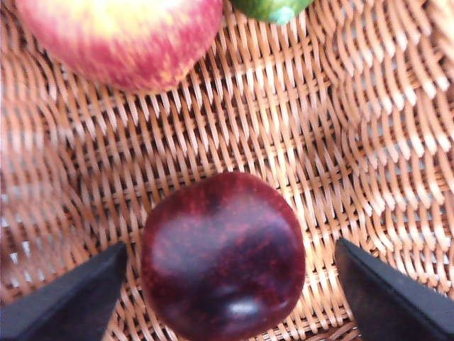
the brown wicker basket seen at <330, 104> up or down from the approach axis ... Up
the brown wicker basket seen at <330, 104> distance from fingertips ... 9 centimeters
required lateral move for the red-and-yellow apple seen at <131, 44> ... Left
